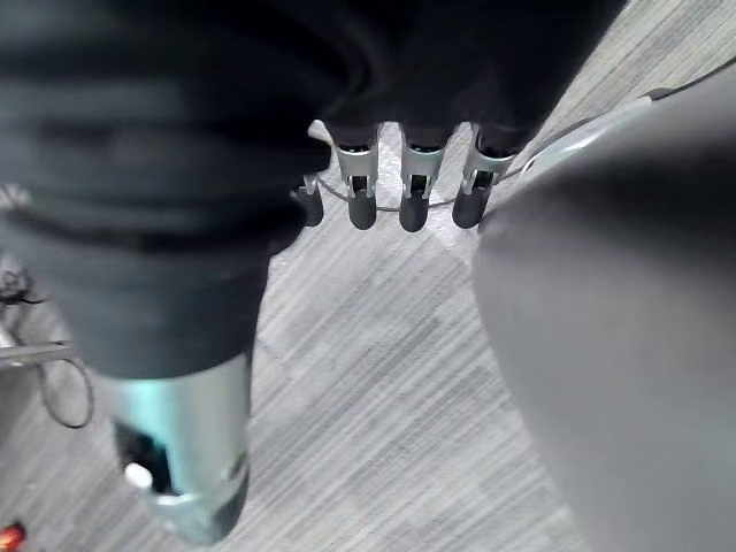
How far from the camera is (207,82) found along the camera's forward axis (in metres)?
0.04

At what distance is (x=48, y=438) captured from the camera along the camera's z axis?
0.89 m

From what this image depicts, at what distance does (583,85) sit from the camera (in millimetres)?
520

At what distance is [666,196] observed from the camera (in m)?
0.09

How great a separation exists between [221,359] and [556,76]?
0.289 feet

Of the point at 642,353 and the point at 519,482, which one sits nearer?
the point at 642,353

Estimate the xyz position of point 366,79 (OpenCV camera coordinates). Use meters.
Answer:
(0.001, -0.038, 0.064)

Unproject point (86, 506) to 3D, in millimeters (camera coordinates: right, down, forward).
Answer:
(-675, 538, 851)

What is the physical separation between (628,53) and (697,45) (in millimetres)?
92

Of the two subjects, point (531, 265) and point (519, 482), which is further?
point (519, 482)

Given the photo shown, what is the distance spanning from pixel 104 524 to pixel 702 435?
116.5 centimetres

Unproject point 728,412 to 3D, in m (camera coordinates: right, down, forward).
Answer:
(0.077, 0.025, 0.070)

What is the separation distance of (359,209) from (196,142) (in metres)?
0.12

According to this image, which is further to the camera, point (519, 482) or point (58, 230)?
point (519, 482)

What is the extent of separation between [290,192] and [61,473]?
3.952ft

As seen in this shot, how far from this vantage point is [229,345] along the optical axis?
6.5cm

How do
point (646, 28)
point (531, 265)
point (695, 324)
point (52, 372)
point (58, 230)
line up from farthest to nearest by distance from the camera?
point (52, 372) > point (646, 28) > point (531, 265) > point (695, 324) > point (58, 230)

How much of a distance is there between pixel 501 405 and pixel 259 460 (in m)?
0.49

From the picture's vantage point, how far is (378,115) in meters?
0.08

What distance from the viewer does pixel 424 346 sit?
605 millimetres

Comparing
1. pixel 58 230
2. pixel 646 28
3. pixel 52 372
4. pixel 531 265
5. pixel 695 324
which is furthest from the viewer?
pixel 52 372

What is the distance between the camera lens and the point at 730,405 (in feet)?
0.23

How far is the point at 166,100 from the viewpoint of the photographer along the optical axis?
1.64 inches
